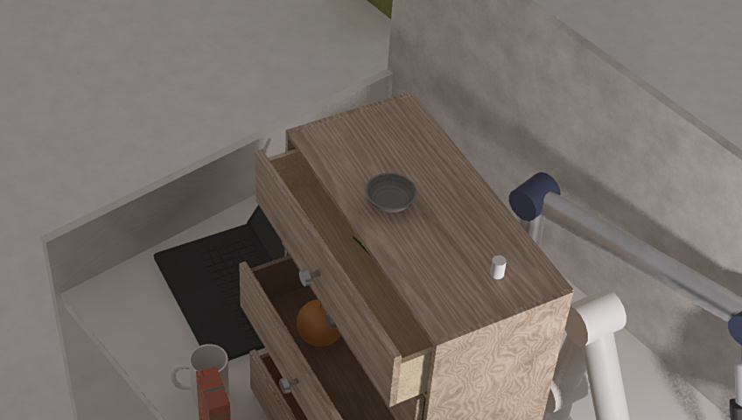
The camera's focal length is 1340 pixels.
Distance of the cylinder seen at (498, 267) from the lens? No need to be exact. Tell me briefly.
I'd estimate 1.9 m.
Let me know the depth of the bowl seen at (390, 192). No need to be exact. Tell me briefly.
2.1 m, roughly.
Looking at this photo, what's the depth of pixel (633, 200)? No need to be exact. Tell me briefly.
Roughly 2.5 m from the viewpoint.
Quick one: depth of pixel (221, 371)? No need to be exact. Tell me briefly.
Roughly 2.5 m from the viewpoint.
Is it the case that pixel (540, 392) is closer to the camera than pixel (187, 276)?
yes
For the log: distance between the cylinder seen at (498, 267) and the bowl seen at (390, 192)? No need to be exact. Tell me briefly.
Around 0.2 m.
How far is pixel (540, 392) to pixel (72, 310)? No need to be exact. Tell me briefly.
That's roughly 1.1 m.
